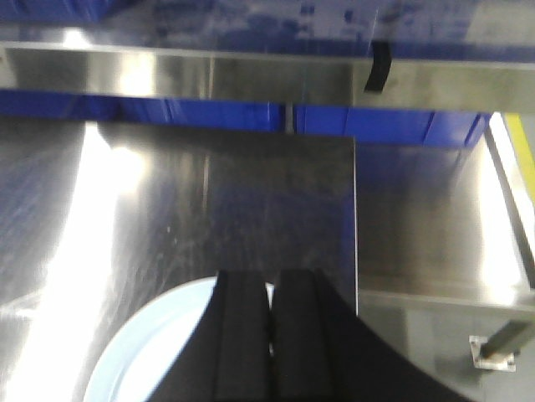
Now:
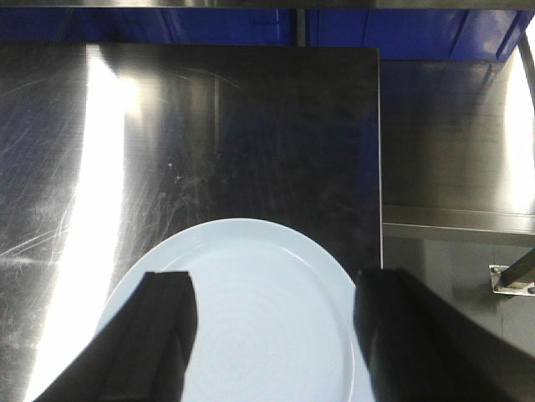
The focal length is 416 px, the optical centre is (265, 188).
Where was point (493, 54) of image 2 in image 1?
[462, 141]
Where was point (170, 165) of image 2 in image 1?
[168, 229]
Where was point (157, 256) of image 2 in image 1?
[154, 310]
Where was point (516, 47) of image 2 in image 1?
[482, 136]
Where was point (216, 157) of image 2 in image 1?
[211, 223]
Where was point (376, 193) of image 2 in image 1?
[352, 259]
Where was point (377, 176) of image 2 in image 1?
[353, 244]
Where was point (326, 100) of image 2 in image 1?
[309, 176]
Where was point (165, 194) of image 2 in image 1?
[162, 255]
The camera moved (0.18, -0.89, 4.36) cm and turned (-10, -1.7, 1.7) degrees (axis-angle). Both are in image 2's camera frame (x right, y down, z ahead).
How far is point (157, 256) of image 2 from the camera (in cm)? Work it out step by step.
In image 1: (154, 310)
Lens distortion: small
Without the rotation = (154, 310) rotated by (10, 1.7, -1.7) degrees = (173, 237)
Shift in y = 237 - 256 = -19 px
Pixels from centre = 237 - 188 = 49 px
Depth = (focal length · move down - pixels from centre · move ahead) / shift = (416 · (-0.89) - 49 · 4.36) / (-19) = (-370.24 - 213.64) / (-19) = -583.88 / (-19) = 30.7 cm
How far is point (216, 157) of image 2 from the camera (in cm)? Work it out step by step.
In image 1: (211, 223)
Lens distortion: small
Without the rotation = (211, 223) rotated by (10, 1.7, -1.7) degrees = (224, 152)
Shift in x = 224 - 216 = 8 px, too small to triangulate
Estimated depth ≈ 36.3 cm
